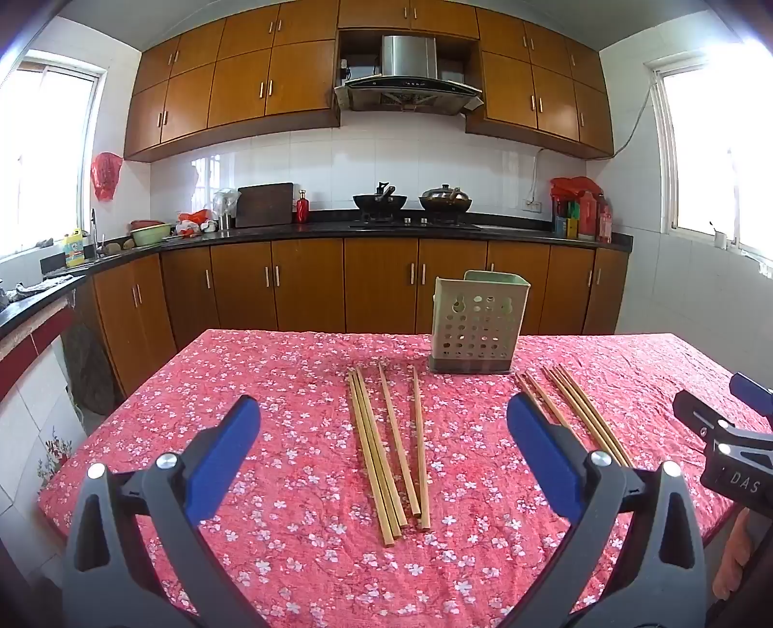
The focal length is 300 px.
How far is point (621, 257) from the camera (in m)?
1.572
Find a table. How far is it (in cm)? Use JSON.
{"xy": [145, 416], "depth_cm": 28.3}
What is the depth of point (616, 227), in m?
1.677
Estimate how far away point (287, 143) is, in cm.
176.9
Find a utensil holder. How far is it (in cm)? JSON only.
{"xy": [474, 329], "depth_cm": 41.4}
